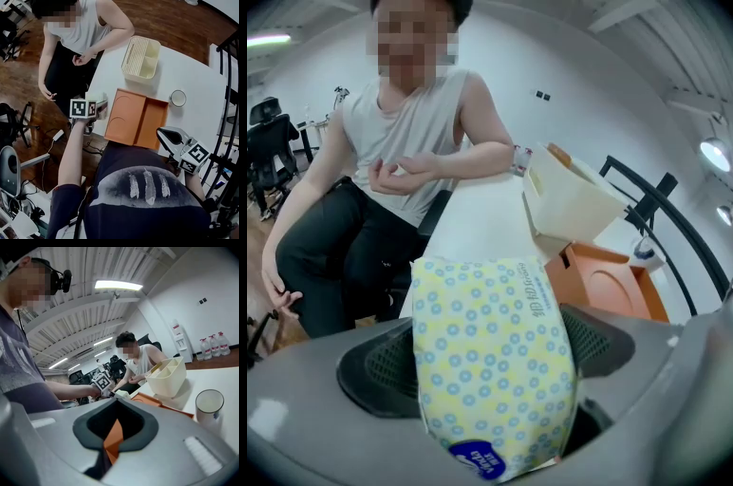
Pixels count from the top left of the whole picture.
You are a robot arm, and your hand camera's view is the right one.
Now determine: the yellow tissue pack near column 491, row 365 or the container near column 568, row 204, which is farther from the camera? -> The container.
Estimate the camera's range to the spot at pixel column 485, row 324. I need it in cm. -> 6.3cm.
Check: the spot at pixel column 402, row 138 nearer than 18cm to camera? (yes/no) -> No.
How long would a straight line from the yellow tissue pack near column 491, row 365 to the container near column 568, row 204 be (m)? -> 0.208m.
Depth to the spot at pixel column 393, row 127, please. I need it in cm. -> 24.7cm.
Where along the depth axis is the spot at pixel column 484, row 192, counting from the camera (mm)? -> 303mm.
